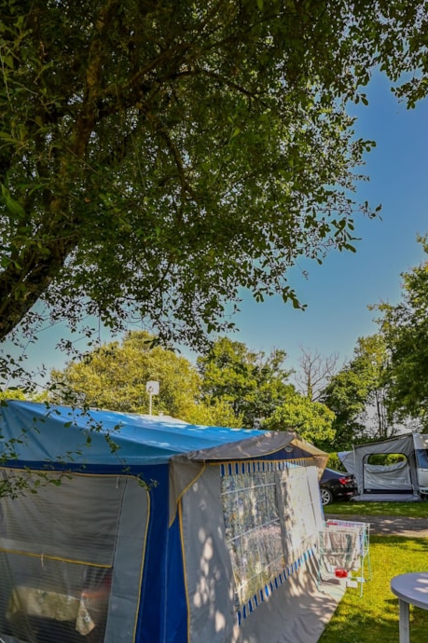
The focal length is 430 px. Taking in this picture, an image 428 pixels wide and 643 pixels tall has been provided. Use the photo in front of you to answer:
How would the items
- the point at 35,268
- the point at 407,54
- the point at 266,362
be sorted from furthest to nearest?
the point at 266,362
the point at 407,54
the point at 35,268

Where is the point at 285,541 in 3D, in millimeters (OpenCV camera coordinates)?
(923, 2854, 5162)

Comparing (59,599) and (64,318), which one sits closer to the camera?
(59,599)

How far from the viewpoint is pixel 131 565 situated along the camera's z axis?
10.1 feet

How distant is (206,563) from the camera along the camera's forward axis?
3.34 m

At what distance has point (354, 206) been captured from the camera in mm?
4285

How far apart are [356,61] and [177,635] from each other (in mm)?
5080

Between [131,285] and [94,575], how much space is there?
259cm

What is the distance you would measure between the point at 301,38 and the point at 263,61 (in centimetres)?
37

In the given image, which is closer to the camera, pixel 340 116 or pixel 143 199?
pixel 143 199

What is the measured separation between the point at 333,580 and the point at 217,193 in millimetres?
5828

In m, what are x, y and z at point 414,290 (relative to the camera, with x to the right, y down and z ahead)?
(6.96, -1.01, 14.74)

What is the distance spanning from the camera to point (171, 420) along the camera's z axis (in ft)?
20.3

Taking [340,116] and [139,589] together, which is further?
[340,116]

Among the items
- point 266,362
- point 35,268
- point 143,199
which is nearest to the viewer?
point 143,199

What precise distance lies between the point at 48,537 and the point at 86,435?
3.01 feet

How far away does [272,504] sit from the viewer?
16.9 feet

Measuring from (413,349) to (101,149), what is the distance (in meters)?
13.4

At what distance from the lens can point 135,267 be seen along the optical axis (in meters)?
4.09

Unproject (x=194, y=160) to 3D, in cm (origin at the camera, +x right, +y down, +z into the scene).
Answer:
(-16, -146, 432)

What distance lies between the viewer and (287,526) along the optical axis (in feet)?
17.7

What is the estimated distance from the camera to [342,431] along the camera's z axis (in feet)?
80.2

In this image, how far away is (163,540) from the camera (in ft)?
9.91
